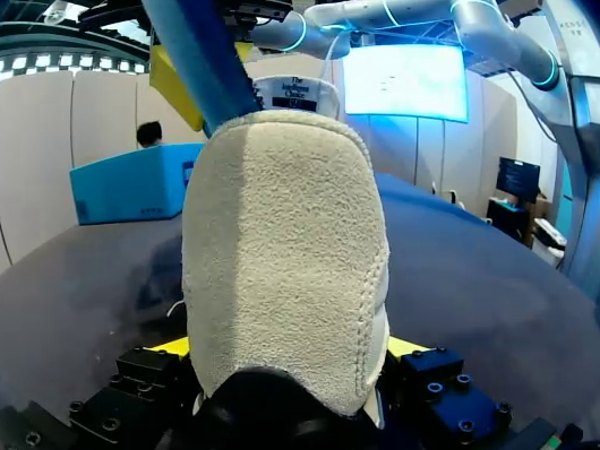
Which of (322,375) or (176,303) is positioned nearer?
(322,375)

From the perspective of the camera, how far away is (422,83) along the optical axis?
1.45 metres

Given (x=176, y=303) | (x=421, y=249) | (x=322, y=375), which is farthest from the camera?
(x=421, y=249)

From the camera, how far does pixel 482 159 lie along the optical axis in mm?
1841

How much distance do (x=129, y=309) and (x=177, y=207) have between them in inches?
12.07

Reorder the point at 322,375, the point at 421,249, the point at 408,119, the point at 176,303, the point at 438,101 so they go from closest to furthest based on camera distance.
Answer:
the point at 322,375, the point at 176,303, the point at 421,249, the point at 438,101, the point at 408,119

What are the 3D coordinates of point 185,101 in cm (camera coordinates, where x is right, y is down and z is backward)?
(-4.3, -4.9, -7.6)

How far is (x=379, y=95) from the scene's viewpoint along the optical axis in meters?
1.70

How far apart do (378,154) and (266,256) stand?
89.51 inches

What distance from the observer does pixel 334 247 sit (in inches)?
2.26

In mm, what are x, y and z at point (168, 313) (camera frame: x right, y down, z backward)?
(-105, 69, -160)

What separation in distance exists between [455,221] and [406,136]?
6.249 ft

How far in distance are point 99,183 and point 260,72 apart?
2.31m

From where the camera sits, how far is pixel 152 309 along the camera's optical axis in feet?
0.53

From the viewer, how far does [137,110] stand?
184.5 centimetres

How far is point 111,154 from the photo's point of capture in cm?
172.2

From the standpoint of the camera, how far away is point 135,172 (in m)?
0.37

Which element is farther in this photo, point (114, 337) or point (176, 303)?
point (176, 303)

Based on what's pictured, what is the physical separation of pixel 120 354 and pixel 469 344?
0.802 feet

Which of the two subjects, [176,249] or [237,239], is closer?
[237,239]

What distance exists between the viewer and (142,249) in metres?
0.28

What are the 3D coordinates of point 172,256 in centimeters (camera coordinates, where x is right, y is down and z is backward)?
(-15.4, 3.5, -25.9)

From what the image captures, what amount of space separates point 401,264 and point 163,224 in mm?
379
